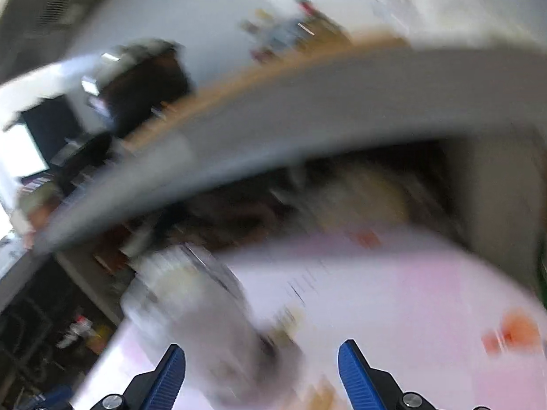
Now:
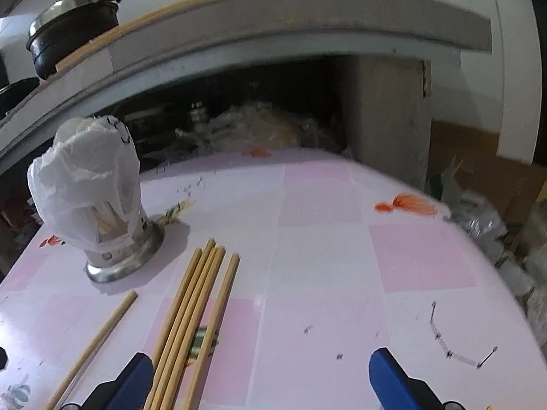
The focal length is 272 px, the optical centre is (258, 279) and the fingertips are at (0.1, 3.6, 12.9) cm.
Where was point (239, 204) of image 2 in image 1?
[351, 324]
